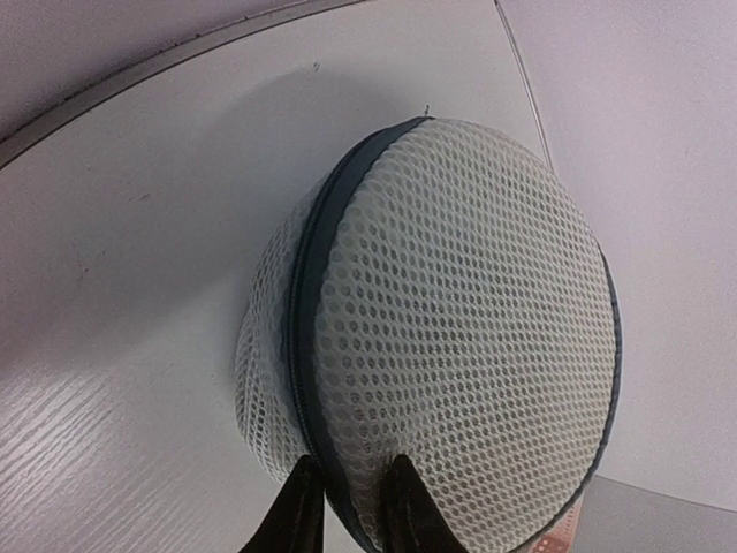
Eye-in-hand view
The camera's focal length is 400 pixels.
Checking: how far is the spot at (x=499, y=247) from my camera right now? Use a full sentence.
The depth of the spot at (x=499, y=247) is 127mm.
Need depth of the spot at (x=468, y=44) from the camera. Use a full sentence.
The spot at (x=468, y=44) is at a depth of 300mm.
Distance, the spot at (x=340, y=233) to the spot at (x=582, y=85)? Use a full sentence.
The distance of the spot at (x=340, y=233) from the spot at (x=582, y=85) is about 448mm.
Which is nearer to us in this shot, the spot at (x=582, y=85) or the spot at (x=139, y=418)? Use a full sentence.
Of the spot at (x=582, y=85) and the spot at (x=139, y=418), the shallower in depth is the spot at (x=139, y=418).
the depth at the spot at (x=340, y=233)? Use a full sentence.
Along the camera's viewing axis, the spot at (x=340, y=233) is 91mm out.
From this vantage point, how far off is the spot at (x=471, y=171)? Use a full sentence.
The spot at (x=471, y=171) sits 120mm from the camera.
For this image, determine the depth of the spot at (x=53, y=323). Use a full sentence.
From where the picture was taken, the spot at (x=53, y=323) is about 127mm away.
